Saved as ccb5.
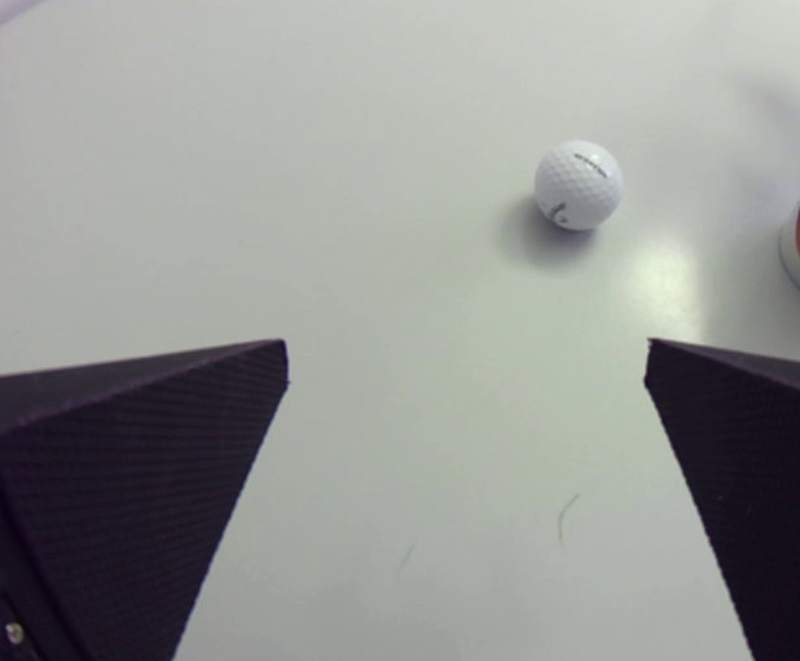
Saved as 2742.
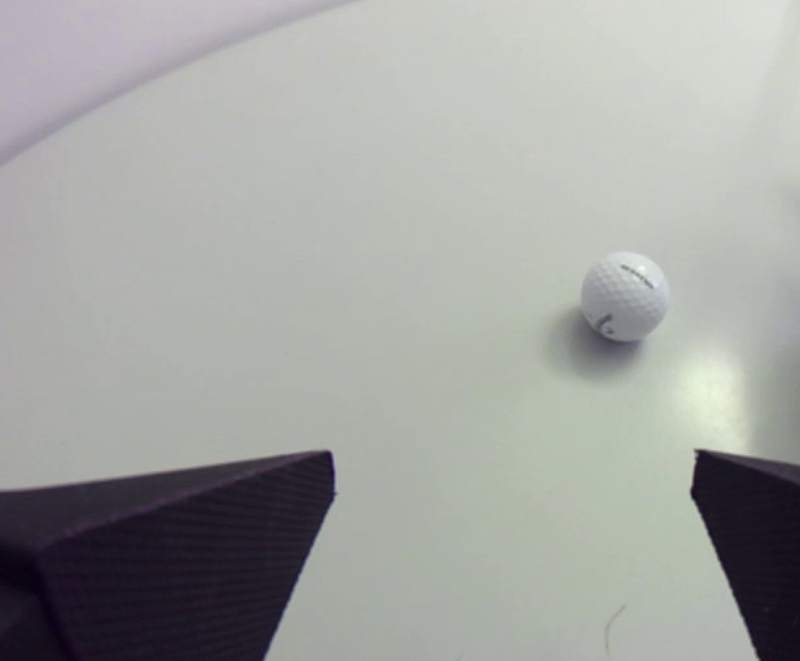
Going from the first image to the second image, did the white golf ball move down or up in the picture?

down

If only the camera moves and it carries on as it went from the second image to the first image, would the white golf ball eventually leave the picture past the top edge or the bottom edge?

the top edge

